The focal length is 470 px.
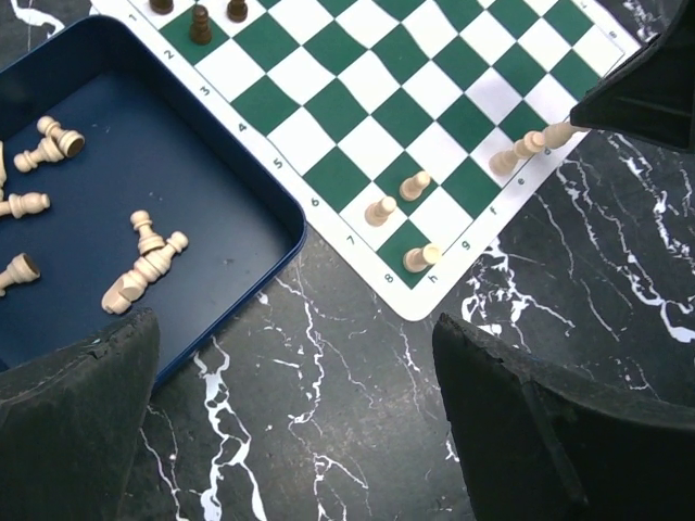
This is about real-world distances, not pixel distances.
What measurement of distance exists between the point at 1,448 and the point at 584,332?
0.380 meters

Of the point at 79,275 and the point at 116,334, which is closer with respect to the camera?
the point at 116,334

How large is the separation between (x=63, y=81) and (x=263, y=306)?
0.628 ft

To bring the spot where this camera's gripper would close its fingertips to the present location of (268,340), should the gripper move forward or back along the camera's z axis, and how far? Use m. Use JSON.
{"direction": "forward", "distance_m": 0.155}

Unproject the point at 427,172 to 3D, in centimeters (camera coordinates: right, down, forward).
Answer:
(5.4, -6.0, 32.8)

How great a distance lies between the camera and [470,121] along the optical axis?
14.80 inches

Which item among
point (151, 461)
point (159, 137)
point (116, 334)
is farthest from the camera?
point (159, 137)

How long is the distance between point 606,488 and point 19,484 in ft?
0.291

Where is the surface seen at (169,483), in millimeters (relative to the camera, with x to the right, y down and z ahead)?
(-107, 135, 271)

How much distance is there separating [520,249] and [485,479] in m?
0.282

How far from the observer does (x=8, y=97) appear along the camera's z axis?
0.251 m

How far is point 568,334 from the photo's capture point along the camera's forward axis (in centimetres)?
36.4

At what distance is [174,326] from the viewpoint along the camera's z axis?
0.939 ft

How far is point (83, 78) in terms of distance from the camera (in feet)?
0.961

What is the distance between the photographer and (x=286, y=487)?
0.289 metres

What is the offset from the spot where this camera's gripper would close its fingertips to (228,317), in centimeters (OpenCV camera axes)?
(-4.8, 1.2, 10.3)

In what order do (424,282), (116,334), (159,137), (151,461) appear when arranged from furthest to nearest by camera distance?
(424,282) → (159,137) → (151,461) → (116,334)

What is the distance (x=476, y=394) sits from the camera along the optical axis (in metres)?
0.115

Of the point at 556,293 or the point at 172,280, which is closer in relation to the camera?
the point at 172,280

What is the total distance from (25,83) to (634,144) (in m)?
0.456

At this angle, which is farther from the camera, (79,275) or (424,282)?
(424,282)

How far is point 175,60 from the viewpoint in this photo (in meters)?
0.321

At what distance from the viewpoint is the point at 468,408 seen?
12.0 centimetres

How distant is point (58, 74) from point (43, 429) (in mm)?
271

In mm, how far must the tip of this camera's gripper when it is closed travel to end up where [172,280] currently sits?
172

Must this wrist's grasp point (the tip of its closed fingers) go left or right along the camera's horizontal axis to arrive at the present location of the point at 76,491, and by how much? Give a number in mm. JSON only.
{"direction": "left", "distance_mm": 37}

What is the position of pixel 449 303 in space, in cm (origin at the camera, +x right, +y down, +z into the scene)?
(7.1, 3.1, 34.3)
